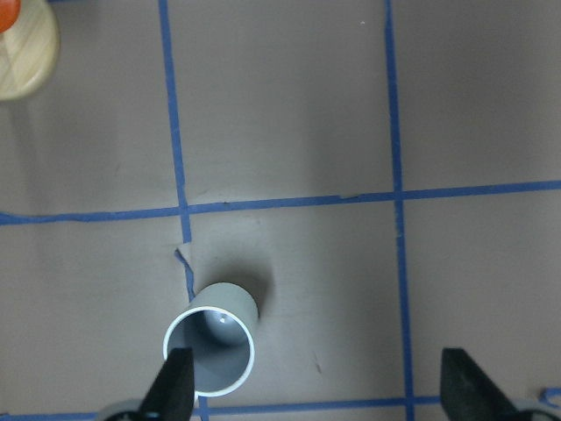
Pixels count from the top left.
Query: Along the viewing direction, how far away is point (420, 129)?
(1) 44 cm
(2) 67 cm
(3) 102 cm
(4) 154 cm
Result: (1)
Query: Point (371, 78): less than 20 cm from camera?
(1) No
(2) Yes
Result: (1)
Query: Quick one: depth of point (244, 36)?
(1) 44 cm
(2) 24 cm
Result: (1)
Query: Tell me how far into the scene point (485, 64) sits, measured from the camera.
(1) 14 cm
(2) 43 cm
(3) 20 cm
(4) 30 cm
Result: (2)
